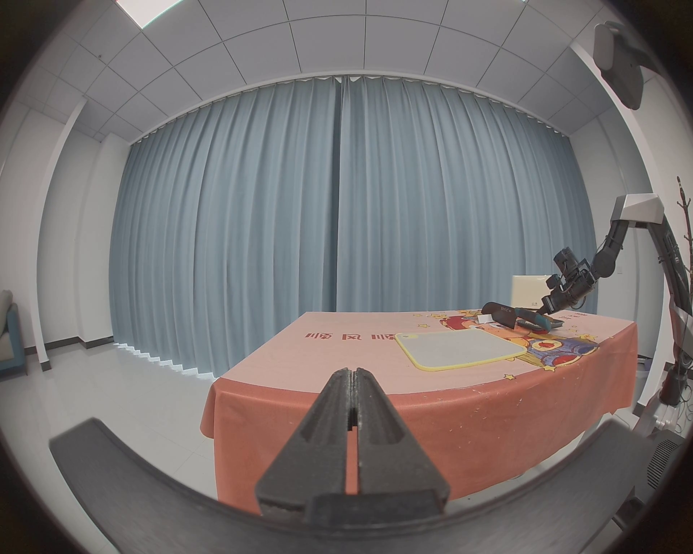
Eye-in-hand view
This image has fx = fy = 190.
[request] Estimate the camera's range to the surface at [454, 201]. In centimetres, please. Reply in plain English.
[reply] About 125 cm from the camera.
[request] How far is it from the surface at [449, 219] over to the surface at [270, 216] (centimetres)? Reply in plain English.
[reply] Around 131 cm.
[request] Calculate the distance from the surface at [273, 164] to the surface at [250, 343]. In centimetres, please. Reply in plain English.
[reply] Looks like 140 cm.
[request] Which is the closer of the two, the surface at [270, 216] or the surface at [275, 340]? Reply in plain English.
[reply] That's the surface at [275, 340].
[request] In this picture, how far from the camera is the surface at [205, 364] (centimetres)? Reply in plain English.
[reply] 133 cm.
